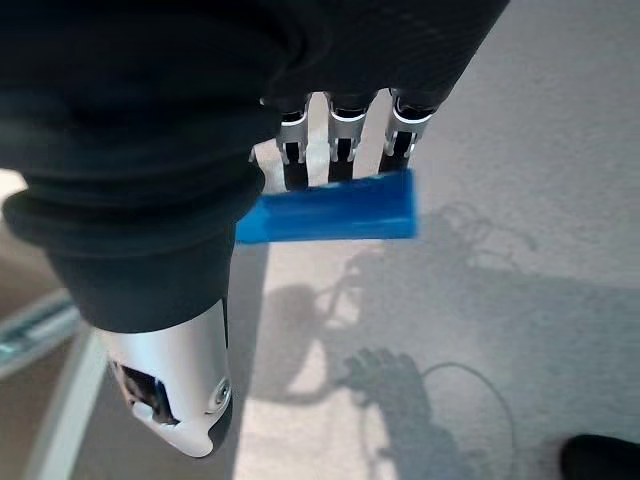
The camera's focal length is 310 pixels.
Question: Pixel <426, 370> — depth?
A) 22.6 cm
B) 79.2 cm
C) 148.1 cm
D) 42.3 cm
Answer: D

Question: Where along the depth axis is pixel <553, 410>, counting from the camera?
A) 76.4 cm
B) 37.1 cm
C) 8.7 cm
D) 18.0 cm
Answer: B

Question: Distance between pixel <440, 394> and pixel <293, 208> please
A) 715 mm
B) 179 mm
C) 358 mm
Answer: C

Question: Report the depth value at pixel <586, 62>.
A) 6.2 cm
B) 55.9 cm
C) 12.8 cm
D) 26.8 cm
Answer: B

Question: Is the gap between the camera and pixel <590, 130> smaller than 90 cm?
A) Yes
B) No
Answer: A

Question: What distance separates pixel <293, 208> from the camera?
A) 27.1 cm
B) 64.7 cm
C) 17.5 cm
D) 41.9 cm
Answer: C

